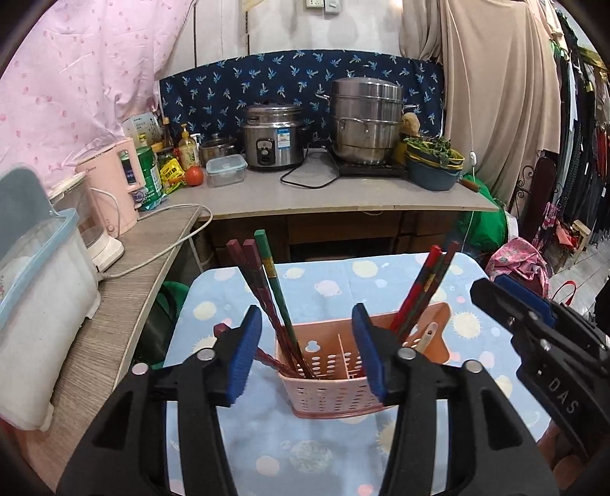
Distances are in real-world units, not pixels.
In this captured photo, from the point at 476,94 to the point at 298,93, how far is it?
91.0 cm

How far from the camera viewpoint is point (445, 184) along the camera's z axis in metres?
0.73

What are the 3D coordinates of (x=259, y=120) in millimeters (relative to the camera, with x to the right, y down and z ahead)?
(-172, -468, 766)

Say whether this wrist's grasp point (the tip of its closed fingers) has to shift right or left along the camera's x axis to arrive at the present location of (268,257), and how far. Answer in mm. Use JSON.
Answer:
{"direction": "left", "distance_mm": 26}

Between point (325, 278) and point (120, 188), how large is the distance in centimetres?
58.9

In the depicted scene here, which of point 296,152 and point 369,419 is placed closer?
point 369,419

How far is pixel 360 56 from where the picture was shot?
0.81 metres

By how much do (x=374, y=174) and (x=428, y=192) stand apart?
212mm

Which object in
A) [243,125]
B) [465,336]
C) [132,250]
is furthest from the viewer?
[243,125]

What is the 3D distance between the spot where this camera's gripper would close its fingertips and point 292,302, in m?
0.30

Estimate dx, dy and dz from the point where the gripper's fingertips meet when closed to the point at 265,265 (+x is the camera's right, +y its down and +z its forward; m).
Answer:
(-0.029, -0.022, 0.037)

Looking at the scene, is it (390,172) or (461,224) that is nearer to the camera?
(390,172)

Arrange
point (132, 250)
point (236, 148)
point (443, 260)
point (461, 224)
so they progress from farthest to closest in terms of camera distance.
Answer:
point (236, 148) > point (461, 224) > point (132, 250) > point (443, 260)

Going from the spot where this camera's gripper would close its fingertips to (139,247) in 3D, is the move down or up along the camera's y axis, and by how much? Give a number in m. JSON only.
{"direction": "up", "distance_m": 0.036}

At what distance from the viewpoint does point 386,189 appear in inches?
29.51

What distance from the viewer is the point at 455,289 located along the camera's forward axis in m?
0.42

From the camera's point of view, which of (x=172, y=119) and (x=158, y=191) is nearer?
(x=158, y=191)

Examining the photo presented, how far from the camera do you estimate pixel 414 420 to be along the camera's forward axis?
0.150 feet

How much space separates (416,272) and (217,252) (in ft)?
2.26

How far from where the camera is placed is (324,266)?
49.4 centimetres

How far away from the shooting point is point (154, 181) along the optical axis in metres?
0.66

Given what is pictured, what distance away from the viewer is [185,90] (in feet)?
2.78

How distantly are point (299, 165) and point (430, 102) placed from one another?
2.436ft

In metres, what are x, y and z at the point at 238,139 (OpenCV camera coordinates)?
(-0.337, -0.535, 1.046)

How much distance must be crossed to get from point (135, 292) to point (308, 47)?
1.24 metres

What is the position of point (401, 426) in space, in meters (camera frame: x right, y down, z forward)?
(0.026, 0.048, 0.045)

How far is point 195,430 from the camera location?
0.141ft
